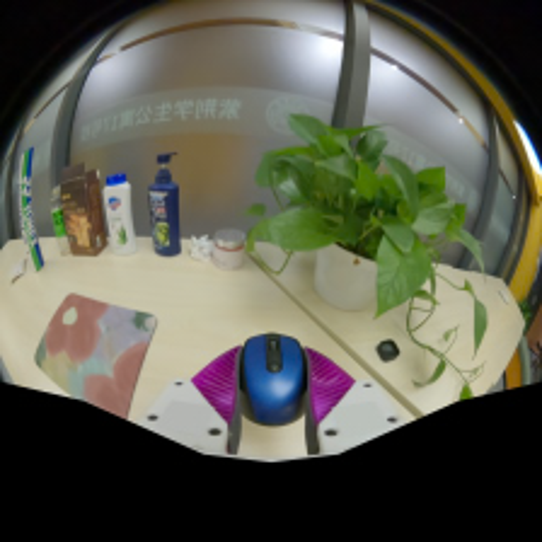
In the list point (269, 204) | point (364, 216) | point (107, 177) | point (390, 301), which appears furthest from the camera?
point (269, 204)

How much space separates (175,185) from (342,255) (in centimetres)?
36.0

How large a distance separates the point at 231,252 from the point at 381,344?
1.126 ft

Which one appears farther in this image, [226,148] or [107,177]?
[226,148]

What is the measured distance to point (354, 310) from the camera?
0.410 metres

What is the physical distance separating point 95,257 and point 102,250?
1.49 inches

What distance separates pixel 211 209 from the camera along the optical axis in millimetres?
611

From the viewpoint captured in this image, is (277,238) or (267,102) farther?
(267,102)

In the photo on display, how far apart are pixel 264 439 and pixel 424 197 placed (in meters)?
0.412

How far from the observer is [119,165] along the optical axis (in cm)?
47.4

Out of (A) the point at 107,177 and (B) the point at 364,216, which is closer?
(B) the point at 364,216

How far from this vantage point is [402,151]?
52.2cm

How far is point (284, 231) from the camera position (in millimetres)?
247

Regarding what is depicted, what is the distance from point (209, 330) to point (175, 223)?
255 mm

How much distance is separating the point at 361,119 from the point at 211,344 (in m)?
0.609

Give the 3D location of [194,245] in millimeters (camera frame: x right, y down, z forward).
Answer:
(-180, -58, 475)

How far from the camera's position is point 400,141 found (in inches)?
19.73

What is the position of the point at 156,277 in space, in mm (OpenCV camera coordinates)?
(-243, 14, 400)

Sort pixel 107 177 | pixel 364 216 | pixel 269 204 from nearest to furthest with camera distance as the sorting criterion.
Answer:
pixel 364 216 < pixel 107 177 < pixel 269 204

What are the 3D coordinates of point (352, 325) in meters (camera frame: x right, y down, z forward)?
(0.154, 0.105, 0.376)

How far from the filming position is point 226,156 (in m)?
0.523

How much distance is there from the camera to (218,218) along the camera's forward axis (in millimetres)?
632

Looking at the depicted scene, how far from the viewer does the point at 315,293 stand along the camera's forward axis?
0.439m
